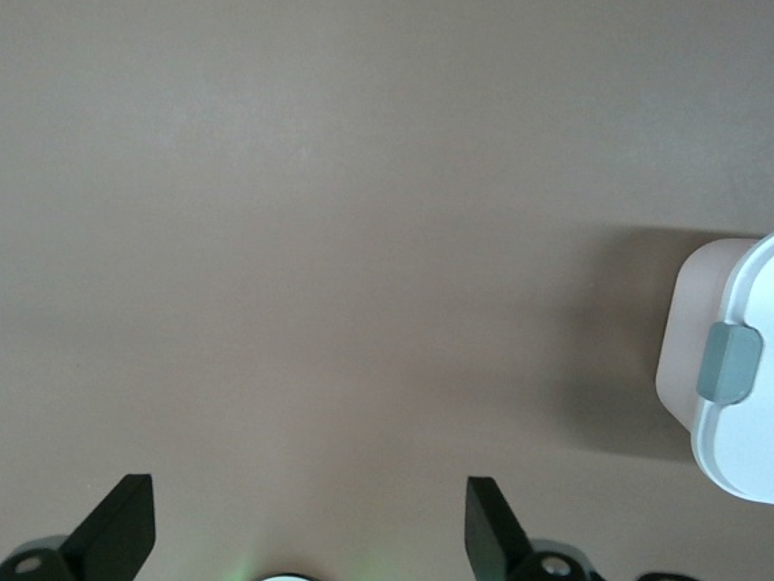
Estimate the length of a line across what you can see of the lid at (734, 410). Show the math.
Physical size ≈ 18.8 cm
Endpoints: (734, 272), (734, 493)
Apparent size = 493 - 272 = 221 px
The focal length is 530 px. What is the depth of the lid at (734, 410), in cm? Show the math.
Distance = focal length × physical size / apparent size = 530 × 18.8 / 221 = 45.1 cm
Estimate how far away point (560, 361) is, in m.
0.592
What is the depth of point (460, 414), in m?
0.616
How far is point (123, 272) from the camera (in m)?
0.624
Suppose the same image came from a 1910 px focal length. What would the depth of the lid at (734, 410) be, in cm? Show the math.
Distance = focal length × physical size / apparent size = 1910 × 18.8 / 221 = 162.5 cm
